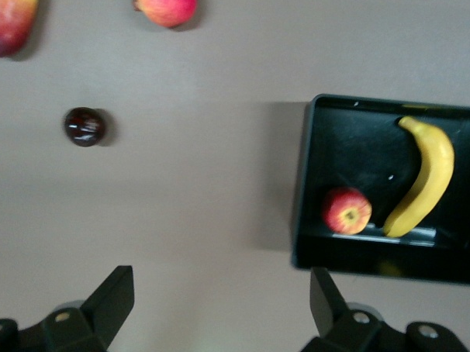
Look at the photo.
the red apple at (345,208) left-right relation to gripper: right
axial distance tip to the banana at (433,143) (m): 0.28
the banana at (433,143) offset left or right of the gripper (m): right: 0.29
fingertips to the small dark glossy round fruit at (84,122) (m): left: 0.22 / up: 0.11 / forward: 0.29
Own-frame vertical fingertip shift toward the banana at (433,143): up
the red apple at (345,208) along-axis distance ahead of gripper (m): 0.27
